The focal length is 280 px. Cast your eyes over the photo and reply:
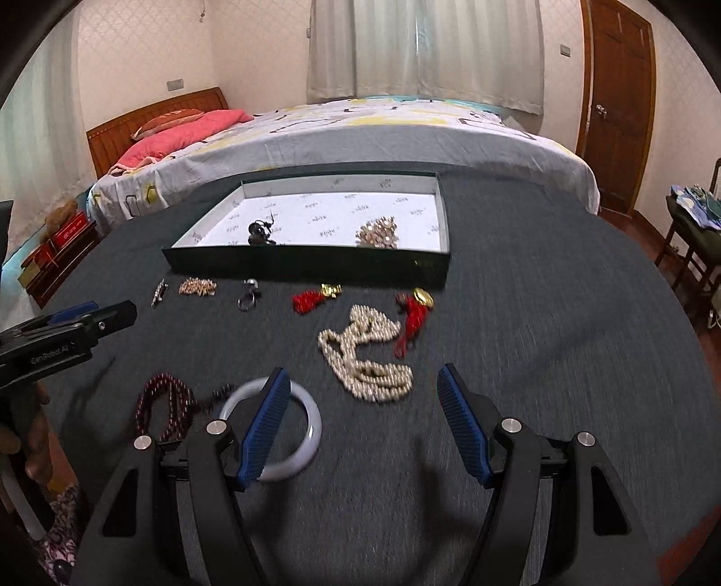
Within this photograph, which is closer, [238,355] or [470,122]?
[238,355]

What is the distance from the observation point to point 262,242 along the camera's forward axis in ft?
0.963

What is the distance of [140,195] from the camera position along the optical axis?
743 millimetres

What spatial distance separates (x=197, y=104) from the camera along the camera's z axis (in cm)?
140.8

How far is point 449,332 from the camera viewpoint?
0.650 ft

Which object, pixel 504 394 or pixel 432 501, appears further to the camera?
pixel 504 394

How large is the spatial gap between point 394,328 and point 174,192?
91.6 centimetres

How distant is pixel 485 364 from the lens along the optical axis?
17.5 centimetres

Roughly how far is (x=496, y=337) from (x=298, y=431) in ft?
0.505

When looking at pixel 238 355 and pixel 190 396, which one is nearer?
pixel 190 396

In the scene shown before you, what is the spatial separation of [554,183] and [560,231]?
0.298 meters

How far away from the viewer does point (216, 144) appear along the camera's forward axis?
2.484ft

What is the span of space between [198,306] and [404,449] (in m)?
0.225

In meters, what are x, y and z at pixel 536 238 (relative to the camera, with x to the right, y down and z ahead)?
(0.214, -0.079, 0.291)

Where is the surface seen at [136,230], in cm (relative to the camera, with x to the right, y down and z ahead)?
(-48.6, -15.4, 42.6)

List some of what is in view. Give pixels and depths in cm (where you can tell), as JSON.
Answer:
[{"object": "shallow dark box", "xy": [306, 266], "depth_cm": 24.8}, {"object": "dark corded pendant", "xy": [259, 233], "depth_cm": 30.7}, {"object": "gold pearl brooch", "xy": [377, 233], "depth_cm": 27.9}, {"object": "white bangle", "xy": [295, 444]}, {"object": "pearl necklace", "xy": [349, 358]}]

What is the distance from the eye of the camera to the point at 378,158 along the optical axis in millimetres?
560

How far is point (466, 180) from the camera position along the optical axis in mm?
454
